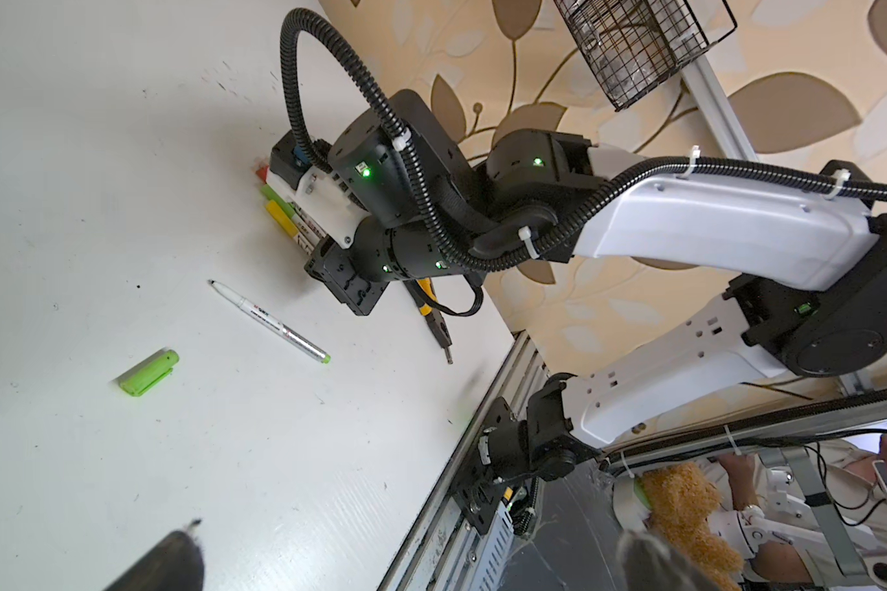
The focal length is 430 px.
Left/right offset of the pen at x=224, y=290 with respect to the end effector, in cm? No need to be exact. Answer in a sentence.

The arm's lateral step to align the jaws with the pen at x=224, y=290 is 17 cm to the left.

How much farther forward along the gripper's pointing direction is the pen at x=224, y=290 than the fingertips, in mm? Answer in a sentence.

The pen at x=224, y=290 lies ahead of the gripper tips, along the gripper axis, by 295 mm.

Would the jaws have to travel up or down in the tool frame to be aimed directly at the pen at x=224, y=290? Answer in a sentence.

In gripper coordinates, pointing straight at the pen at x=224, y=290 requires the gripper to move down.

